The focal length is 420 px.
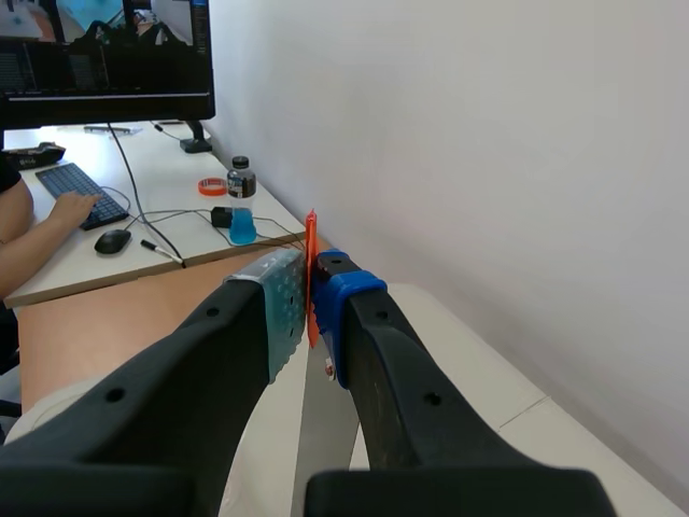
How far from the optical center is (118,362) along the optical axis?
2.501 feet

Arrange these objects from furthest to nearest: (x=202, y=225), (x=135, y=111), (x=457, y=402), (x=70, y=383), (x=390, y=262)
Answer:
(x=135, y=111), (x=202, y=225), (x=390, y=262), (x=70, y=383), (x=457, y=402)

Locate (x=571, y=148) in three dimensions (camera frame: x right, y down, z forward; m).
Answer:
(0.297, -0.146, 0.562)

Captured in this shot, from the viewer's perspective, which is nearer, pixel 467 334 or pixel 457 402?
pixel 457 402

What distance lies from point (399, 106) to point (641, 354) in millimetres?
572

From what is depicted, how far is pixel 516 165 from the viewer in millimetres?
636

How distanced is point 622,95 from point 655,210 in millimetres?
143

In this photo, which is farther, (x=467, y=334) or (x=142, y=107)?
(x=142, y=107)

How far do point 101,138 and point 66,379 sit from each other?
3.872 ft

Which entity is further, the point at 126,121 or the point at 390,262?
the point at 126,121

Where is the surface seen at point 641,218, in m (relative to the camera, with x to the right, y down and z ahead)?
(0.356, -0.047, 0.511)

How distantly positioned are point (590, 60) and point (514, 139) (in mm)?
141

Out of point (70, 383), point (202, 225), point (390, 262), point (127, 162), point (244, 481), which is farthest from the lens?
point (127, 162)

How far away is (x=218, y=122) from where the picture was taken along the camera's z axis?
164.2 centimetres

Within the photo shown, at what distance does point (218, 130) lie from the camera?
65.41 inches

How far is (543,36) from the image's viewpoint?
55.6cm

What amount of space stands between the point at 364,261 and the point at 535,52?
1.945 ft

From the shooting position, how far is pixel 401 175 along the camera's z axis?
854 millimetres

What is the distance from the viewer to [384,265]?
97.4cm

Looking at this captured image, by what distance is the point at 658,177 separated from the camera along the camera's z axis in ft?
1.593

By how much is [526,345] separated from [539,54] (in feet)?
1.456

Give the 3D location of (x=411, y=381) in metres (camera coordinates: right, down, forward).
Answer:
(0.010, 0.021, 0.069)

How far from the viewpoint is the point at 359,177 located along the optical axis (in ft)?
3.186
